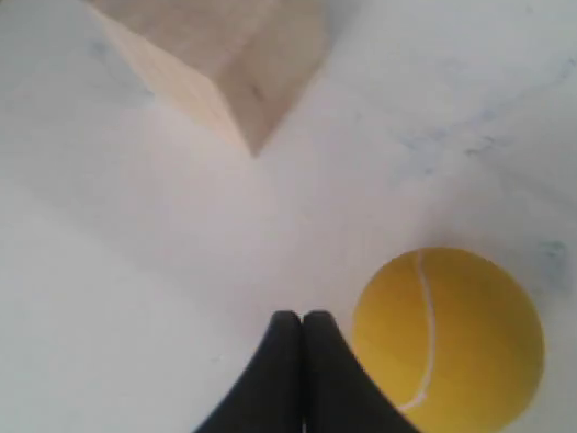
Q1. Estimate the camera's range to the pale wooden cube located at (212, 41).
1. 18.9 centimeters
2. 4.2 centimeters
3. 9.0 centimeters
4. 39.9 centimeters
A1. 1. 18.9 centimeters

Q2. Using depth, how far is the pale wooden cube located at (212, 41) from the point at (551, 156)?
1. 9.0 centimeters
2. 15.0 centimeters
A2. 2. 15.0 centimeters

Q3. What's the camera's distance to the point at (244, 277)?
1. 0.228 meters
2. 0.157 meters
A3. 1. 0.228 meters

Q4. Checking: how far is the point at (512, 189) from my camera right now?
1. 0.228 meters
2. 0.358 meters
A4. 1. 0.228 meters

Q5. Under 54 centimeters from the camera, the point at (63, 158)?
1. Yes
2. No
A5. 1. Yes

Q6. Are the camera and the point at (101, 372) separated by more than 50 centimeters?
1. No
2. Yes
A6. 1. No

